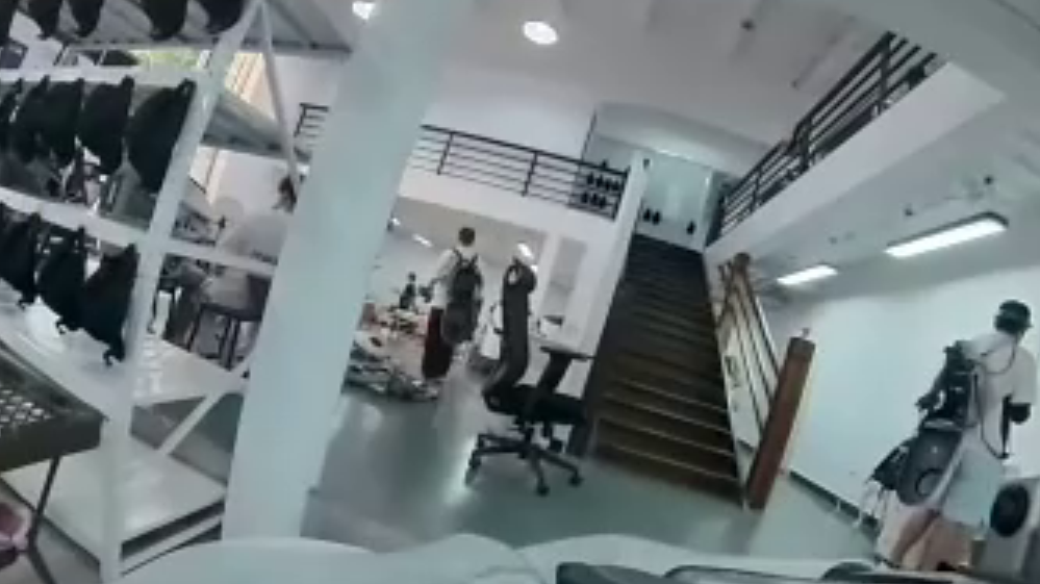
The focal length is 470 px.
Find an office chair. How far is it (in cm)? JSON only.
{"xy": [535, 413], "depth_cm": 241.5}
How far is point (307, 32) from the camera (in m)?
1.377
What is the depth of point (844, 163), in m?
2.905
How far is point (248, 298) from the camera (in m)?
2.312
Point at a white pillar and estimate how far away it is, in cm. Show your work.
Location: (366, 242)
Edges: (301, 199), (384, 226)
Apparent span = sqrt((384 - 301)^2 + (226 - 199)^2) = 87 px
Real span: about 27.2 cm
Depth = focal length * real span / apparent span = 470 * 27.2 / 87 = 146.9 cm
